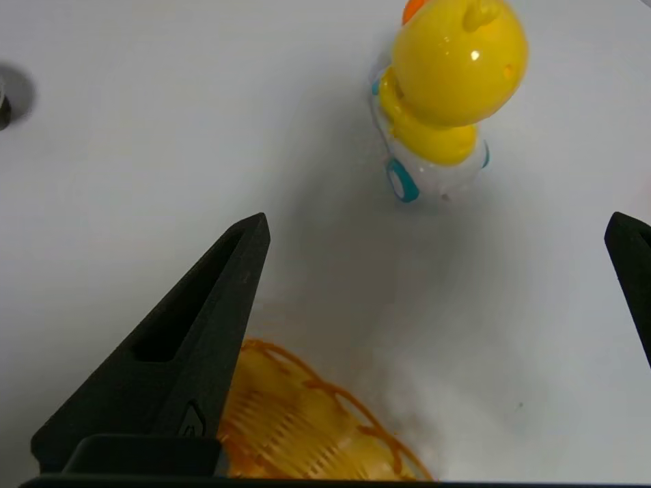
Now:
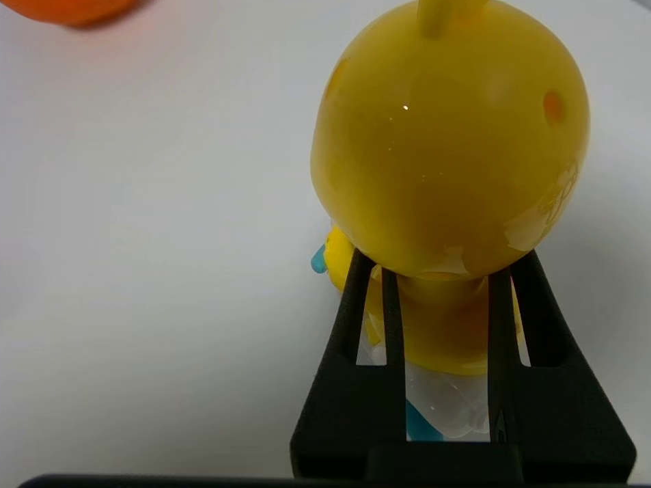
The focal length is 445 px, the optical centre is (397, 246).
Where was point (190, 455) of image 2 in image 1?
hidden
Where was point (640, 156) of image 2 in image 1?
[557, 48]
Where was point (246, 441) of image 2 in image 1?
[281, 246]
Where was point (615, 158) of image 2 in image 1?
[541, 48]
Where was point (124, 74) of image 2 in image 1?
out of view
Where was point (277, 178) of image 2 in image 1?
[289, 48]
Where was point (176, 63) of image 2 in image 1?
out of view
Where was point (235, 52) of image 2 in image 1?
out of view
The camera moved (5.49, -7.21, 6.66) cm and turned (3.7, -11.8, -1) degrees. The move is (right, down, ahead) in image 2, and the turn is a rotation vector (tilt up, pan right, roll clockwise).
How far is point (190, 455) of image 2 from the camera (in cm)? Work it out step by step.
In image 1: hidden, so can't triangulate
Depth by eye: about 19.9 cm
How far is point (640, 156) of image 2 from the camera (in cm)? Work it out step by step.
In image 1: (557, 48)
Lens distortion: small
Without the rotation = (557, 48) rotated by (-3.7, 11.8, 1) degrees = (668, 67)
Disparity in y = 67 - 156 = -89 px
Pixels from centre = 67 - 246 = -179 px
Depth = (focal length * move down - pixels from centre * move ahead) / disparity = (445 * (-7.21) - (-179) * 6.66) / (-89) = (-3208.45 - (-1192.14)) / (-89) = -2016.31 / (-89) = 22.7 cm
